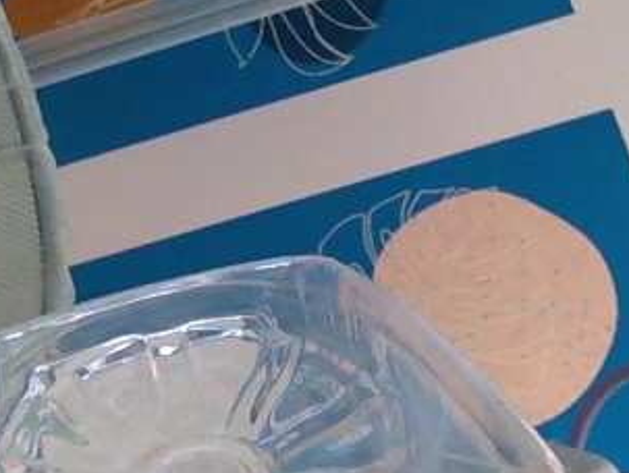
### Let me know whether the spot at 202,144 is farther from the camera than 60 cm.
yep

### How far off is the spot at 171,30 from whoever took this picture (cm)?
roughly 88.6 cm

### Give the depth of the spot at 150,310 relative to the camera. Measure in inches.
roughly 4.3 in

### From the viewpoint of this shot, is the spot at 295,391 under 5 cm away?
nope

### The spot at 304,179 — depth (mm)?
roughly 868 mm

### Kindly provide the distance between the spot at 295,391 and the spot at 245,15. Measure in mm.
roughly 842 mm

